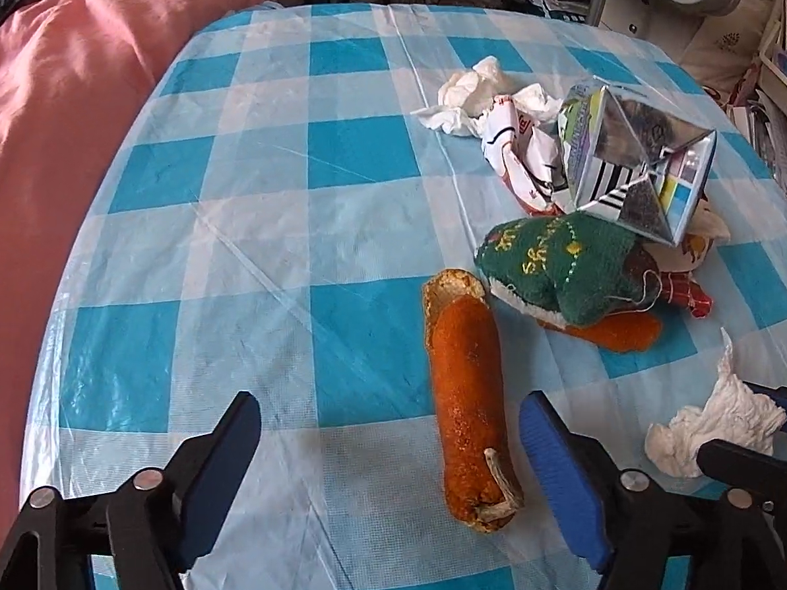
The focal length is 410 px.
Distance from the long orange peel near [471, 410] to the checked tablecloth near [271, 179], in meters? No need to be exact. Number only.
0.14

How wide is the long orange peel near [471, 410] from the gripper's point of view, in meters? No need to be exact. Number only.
0.02

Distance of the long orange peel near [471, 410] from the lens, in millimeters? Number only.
118

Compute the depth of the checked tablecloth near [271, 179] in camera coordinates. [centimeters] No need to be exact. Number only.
19

